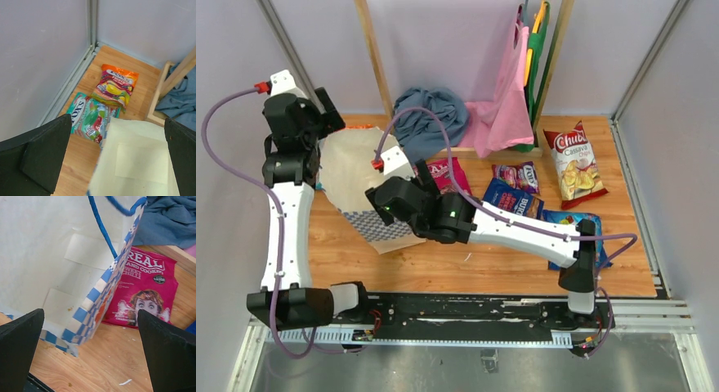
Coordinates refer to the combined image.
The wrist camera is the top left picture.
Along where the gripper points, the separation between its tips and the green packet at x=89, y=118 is 17.0 centimeters.
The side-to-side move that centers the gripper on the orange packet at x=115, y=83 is 1.3 centimeters to the left.
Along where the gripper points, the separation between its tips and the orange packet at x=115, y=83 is 29.0 centimeters.
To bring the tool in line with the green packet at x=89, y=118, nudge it left.
